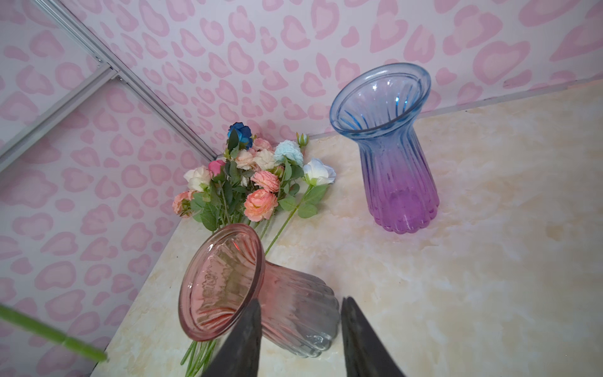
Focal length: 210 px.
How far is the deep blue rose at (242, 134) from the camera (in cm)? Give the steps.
Actual size ≈ 6.6 cm
Edges: (230, 126), (252, 141)
Size in the image = √((252 − 230)² + (141 − 126)²) = 27 px
Distance from the camera = focal length × actual size / size in the image = 210 × 6.6 / 27 = 51.3 cm
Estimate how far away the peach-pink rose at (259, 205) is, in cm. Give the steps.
Actual size ≈ 6.5 cm
Edges: (246, 197), (272, 213)
Size in the image = √((272 − 246)² + (213 − 197)²) = 31 px
Distance from the camera = focal length × actual size / size in the image = 210 × 6.5 / 31 = 44.0 cm
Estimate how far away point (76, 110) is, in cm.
58.2
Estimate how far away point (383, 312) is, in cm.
30.1
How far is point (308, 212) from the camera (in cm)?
44.0
